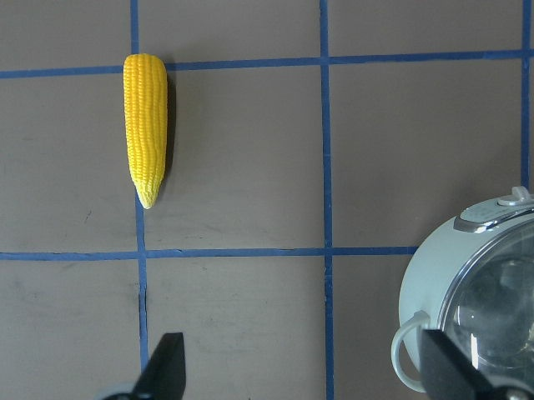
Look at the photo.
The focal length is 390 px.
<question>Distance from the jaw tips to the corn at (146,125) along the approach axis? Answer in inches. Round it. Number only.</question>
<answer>12</answer>
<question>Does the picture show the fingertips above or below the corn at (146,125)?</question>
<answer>below</answer>
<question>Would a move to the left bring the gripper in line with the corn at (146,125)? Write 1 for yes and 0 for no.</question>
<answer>1</answer>
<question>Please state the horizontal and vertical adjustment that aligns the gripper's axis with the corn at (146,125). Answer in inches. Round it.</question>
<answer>6 to the left, then 5 up</answer>
